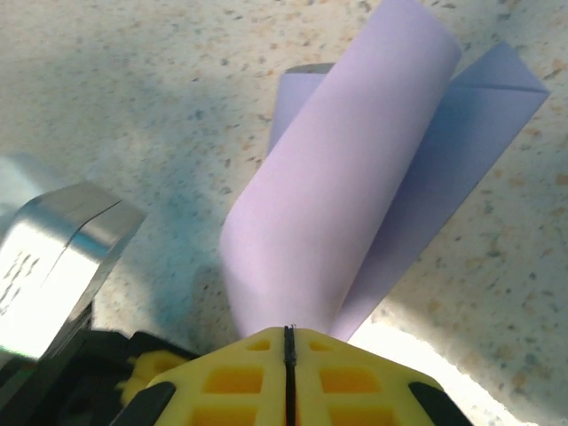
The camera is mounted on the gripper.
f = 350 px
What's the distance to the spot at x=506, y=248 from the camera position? 8.8 centimeters
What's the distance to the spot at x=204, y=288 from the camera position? 16.6 centimeters
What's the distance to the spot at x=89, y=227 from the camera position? 9.4 centimeters
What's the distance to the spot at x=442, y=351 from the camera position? 10.0 centimeters
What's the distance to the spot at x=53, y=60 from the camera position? 25.5 centimeters
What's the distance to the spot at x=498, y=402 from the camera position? 9.2 centimeters
